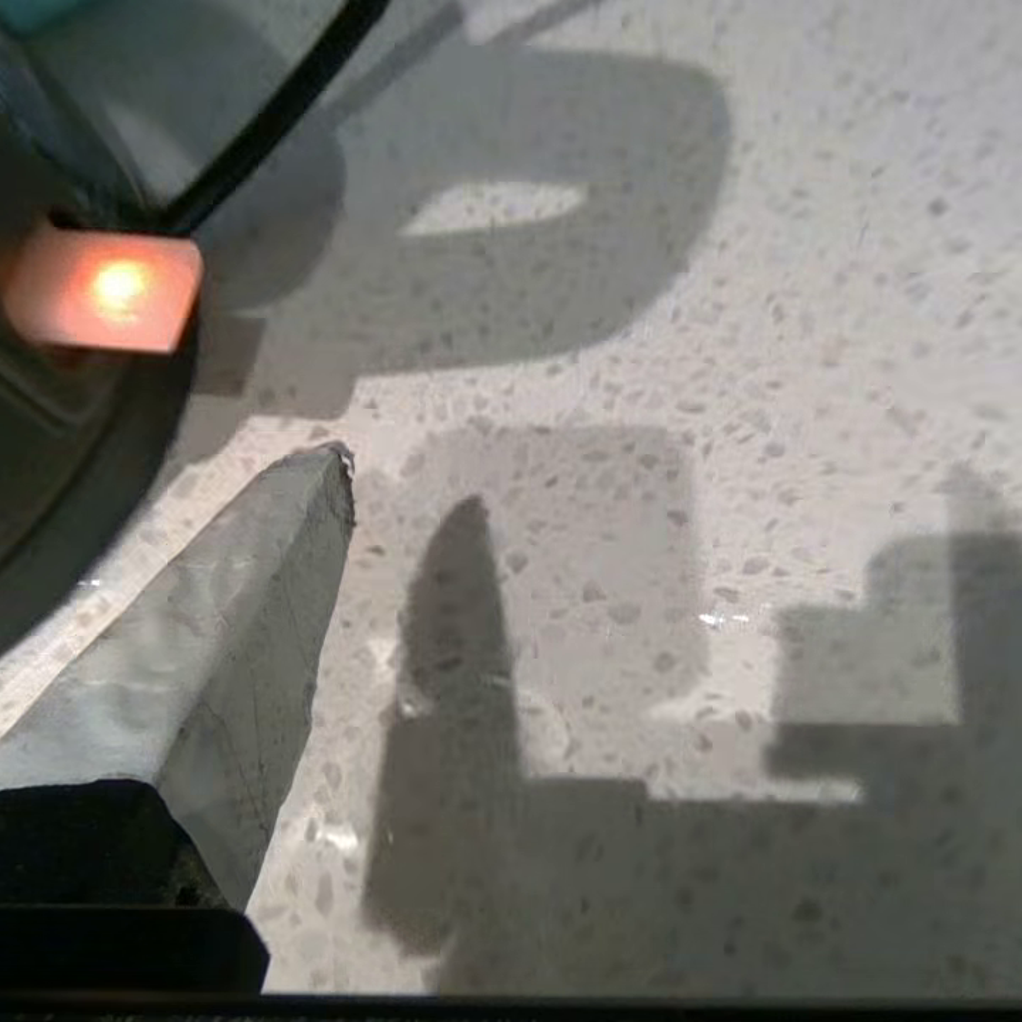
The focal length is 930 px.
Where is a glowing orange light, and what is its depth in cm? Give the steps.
Location: (104, 293)
Endpoints: (10, 280), (193, 300)
Apparent span = √((193 - 10)² + (300 - 280)²) = 184 px
Actual span ≈ 2.6 cm
Distance from the camera = focal length · actual span / apparent span = 930 · 2.6 / 184 = 13.1 cm
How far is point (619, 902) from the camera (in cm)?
13.6
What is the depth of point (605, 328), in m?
0.179
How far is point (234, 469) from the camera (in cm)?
17.3
